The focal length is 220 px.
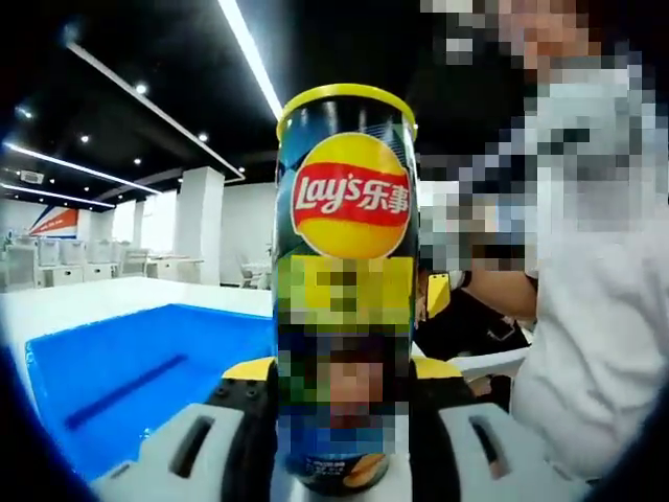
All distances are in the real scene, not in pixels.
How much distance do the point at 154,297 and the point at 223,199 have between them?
498.4cm

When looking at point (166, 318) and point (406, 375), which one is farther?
point (166, 318)

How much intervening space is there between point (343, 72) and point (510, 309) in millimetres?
2602

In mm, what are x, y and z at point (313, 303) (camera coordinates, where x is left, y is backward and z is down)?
(9, -69, 16)

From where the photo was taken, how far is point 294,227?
7.0 centimetres

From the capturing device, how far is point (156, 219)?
3.843 meters

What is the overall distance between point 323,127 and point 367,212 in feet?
0.113

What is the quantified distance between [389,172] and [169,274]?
3.196 m

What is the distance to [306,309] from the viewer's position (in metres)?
0.069

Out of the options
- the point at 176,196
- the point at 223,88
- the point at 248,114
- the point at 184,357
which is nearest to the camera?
the point at 184,357

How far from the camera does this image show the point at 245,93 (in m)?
2.083

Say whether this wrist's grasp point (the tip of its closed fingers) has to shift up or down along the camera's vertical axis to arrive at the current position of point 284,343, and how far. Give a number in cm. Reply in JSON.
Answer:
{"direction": "up", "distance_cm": 1.9}

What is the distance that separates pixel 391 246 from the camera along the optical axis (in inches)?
2.75

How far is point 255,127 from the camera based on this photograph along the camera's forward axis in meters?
2.872

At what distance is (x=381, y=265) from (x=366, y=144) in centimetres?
4.0

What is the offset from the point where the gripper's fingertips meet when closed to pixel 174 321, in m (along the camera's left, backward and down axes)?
(0.207, -0.083, 0.033)

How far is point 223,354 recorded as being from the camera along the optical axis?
8.11 inches

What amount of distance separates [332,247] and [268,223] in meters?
4.839

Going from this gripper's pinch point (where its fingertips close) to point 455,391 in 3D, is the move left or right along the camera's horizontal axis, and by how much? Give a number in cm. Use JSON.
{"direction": "right", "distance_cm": 4.6}

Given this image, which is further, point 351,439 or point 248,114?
point 248,114

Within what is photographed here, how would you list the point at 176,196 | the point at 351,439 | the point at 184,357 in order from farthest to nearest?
the point at 176,196 → the point at 184,357 → the point at 351,439

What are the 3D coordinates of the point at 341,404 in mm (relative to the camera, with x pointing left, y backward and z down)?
(0, -66, 53)

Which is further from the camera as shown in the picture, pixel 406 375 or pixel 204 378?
pixel 204 378

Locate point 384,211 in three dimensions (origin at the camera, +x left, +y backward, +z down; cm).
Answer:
(-1.4, -6.8, -1.4)

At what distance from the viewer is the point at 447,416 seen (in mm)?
50

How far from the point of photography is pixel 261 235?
4559 mm

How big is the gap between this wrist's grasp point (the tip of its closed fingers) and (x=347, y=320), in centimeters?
6.4
